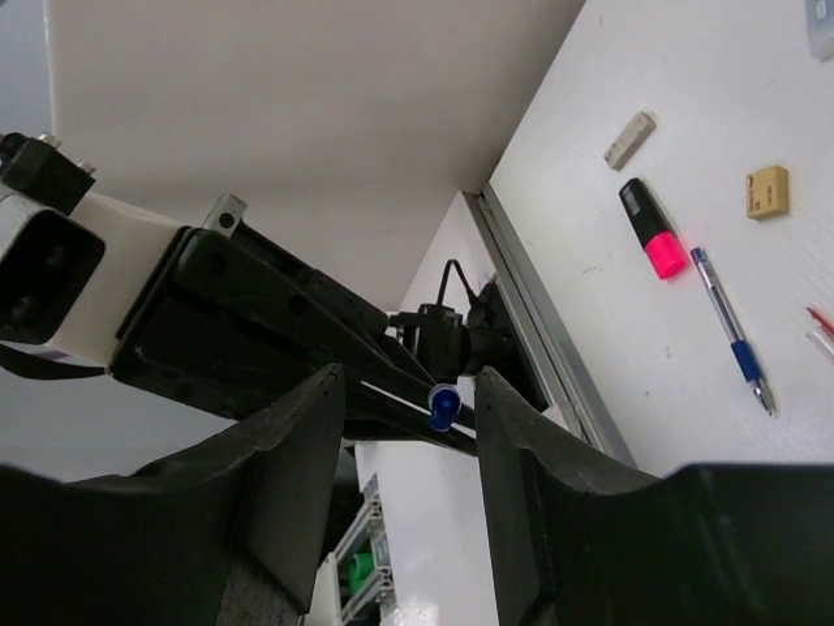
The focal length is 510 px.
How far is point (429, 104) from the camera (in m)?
0.694
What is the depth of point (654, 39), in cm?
48.1
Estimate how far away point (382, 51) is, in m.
0.633
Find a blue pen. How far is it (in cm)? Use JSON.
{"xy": [746, 359], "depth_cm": 35.4}
